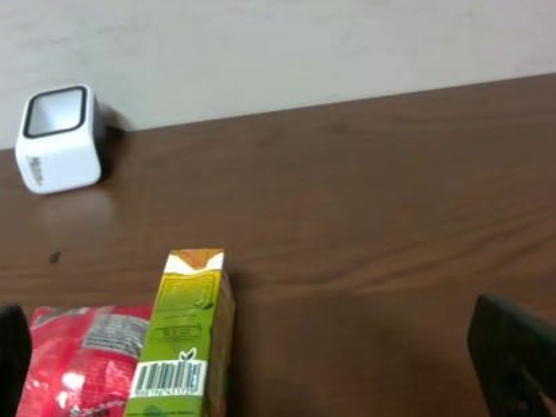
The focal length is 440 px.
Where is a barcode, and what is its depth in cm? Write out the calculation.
Location: (168, 378)
Endpoints: (135, 378), (203, 378)
Size in the image = 203 - 135 = 68 px
Physical size ≈ 3.4 cm
Distance from the camera = focal length × physical size / size in the image = 440 × 3.4 / 68 = 22.0 cm
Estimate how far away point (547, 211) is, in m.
0.36
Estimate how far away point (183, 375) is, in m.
0.21
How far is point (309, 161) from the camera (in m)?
0.48
